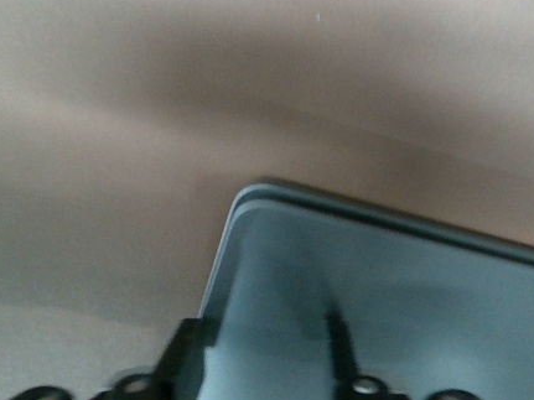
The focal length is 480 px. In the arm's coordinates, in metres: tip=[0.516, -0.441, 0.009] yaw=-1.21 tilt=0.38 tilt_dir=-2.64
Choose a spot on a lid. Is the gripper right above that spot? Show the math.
Lid: pixel (451, 333)
Where the gripper would land: (263, 331)
Gap right in the image: about 0.069 m
Gap up in the image: about -0.007 m
Image right, in the arm's axes = (cos(yaw), sin(yaw)) = (cos(-1.21), sin(-1.21)) = (0.353, -0.936)
Image up, in the arm's axes = (-sin(yaw), cos(yaw)) = (0.936, 0.353)
Move = gap right * image right + gap up * image up = 0.069 * (0.353, -0.936) + (-0.007) * (0.936, 0.353) = (0.018, -0.067) m
New position = tip + move = (0.516, -0.441) + (0.018, -0.067) = (0.534, -0.508) m
Distance to move = sqrt(0.018^2 + (-0.067)^2) = 0.069 m
Lined up (within 0.02 m)? 0.069 >= 0.02, so no
